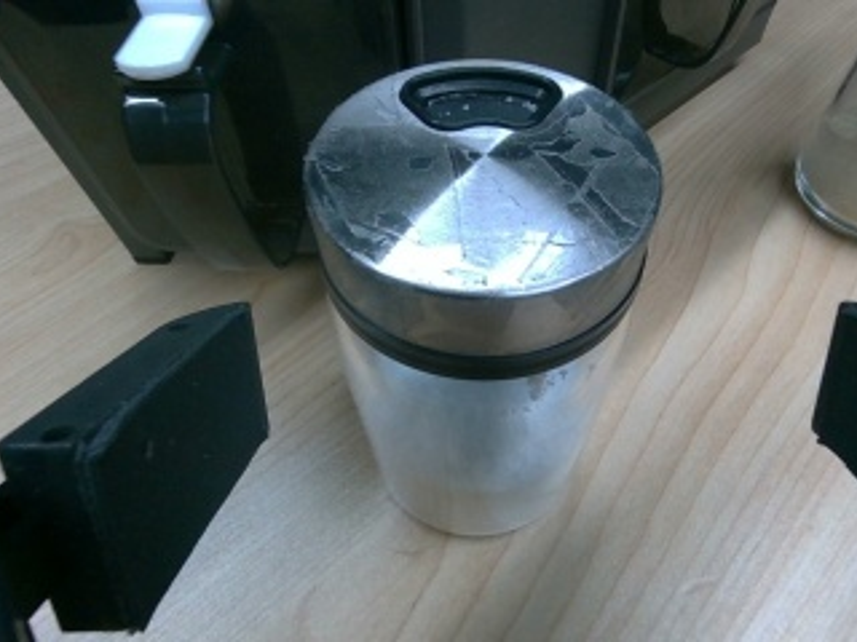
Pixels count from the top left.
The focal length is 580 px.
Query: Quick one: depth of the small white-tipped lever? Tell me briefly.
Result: Looks like 10.6 cm.
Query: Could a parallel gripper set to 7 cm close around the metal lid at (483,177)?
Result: yes
